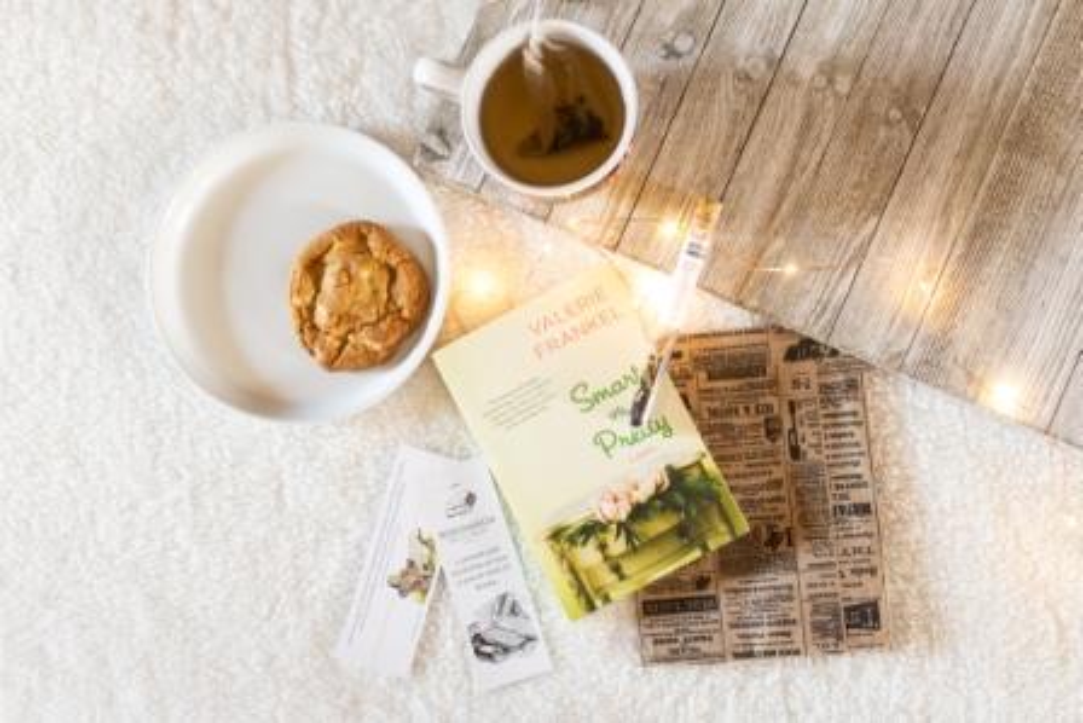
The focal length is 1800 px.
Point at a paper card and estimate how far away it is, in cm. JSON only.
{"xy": [484, 579], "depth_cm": 121.1}
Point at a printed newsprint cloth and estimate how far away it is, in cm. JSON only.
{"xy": [782, 501], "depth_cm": 118.9}
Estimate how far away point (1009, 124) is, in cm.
112.9
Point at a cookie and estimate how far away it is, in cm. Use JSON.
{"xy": [356, 296], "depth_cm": 116.7}
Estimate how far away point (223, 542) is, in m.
1.238
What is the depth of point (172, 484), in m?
1.241
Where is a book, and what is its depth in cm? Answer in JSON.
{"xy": [588, 443], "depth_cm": 118.6}
